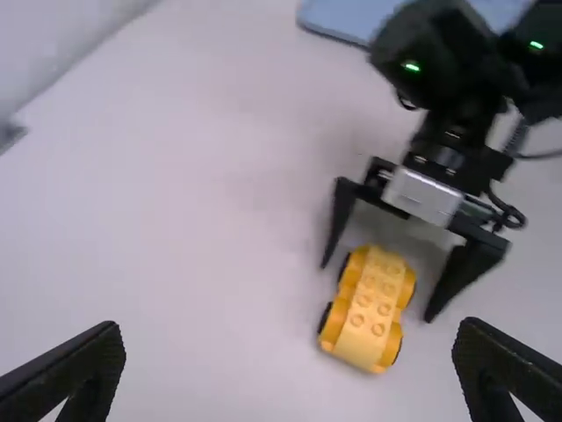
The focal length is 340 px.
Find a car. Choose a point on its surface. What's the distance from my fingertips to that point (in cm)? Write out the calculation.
Where the fingertips would meet: pixel (290, 338), depth ≈ 9.5 cm
Car: pixel (366, 303), depth ≈ 25.4 cm
Ahead = object depth - fingertip depth = 25.4 - 9.5 = 15.9 cm
Right of the fingertips ≈ 5.7 cm
Down from the fingertips ≈ 3.2 cm
Distance = sqrt(ahead^2 + right^2 + down^2) = sqrt(15.9^2 + 5.7^2 + 3.2^2) = 17.2 cm
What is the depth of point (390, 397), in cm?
25.8
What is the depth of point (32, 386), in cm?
6.3
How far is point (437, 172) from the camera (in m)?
0.237
